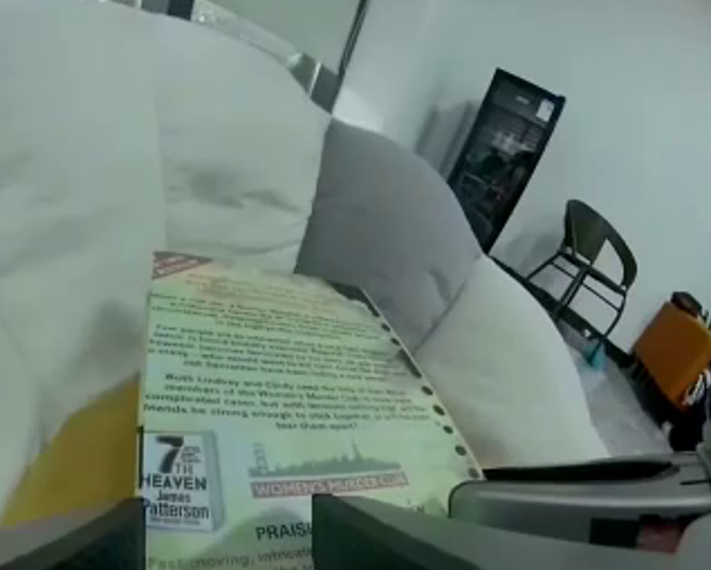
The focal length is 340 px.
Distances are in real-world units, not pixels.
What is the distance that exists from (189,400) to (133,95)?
0.271 m

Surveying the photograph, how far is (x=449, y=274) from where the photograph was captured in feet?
1.421

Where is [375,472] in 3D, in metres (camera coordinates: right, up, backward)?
(0.012, -0.073, -0.127)

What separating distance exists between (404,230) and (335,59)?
4.267 ft

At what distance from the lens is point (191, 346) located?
0.123 metres

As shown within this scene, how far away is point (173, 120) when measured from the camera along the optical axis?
0.258 meters

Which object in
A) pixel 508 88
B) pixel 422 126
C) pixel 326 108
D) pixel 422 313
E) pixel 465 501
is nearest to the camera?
pixel 465 501

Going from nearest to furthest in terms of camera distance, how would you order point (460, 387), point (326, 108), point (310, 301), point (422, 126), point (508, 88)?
point (310, 301)
point (460, 387)
point (326, 108)
point (508, 88)
point (422, 126)

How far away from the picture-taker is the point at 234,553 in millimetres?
81

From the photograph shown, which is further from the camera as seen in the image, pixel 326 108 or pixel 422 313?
pixel 326 108

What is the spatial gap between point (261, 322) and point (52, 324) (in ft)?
0.583

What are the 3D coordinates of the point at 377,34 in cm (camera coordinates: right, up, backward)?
(16.3, 105.3, -135.2)

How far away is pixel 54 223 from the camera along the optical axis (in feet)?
0.574

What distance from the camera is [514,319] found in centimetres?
42.9

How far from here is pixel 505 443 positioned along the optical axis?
312mm

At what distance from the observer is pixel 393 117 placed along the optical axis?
154.4cm

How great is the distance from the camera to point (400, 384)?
0.167 meters

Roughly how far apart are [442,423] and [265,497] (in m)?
0.096

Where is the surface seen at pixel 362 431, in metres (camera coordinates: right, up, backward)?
(0.005, -0.060, -0.137)

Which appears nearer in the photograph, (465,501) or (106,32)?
(465,501)

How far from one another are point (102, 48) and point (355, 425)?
1.140 feet

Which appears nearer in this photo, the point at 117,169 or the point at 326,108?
the point at 117,169

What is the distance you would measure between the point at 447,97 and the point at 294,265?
229.5 centimetres
